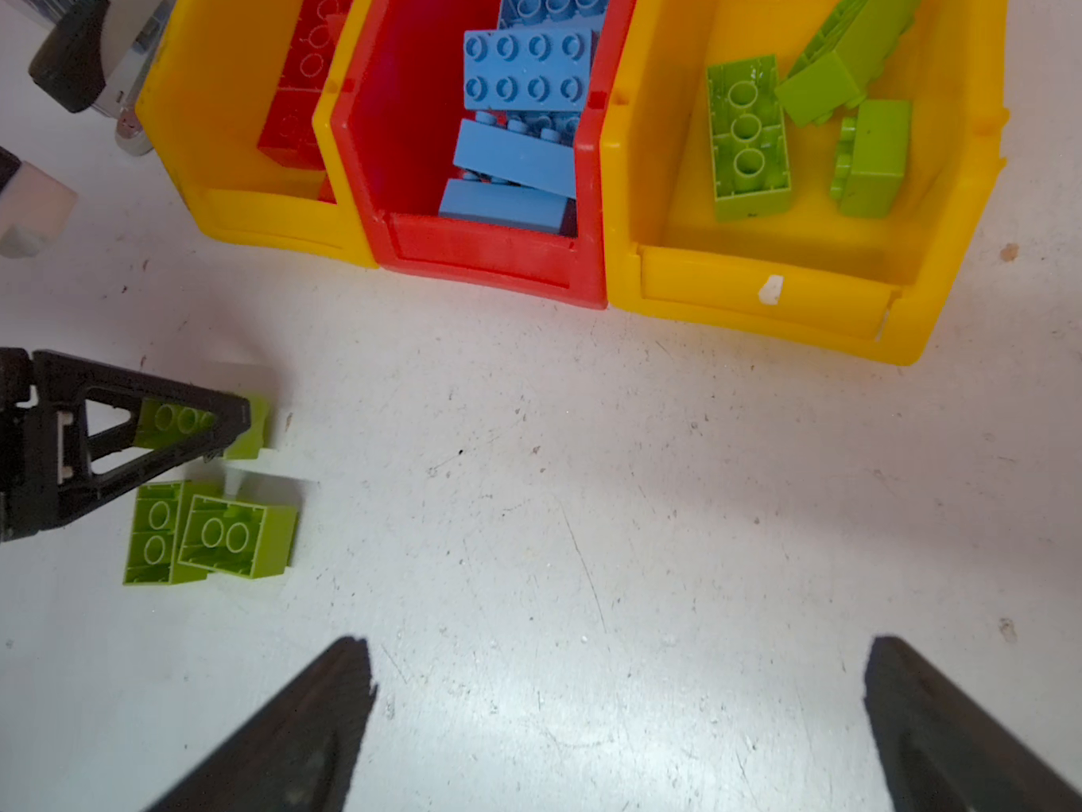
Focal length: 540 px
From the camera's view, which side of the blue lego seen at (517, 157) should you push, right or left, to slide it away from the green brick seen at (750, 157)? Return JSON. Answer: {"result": "right"}
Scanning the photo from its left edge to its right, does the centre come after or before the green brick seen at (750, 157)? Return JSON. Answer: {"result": "before"}
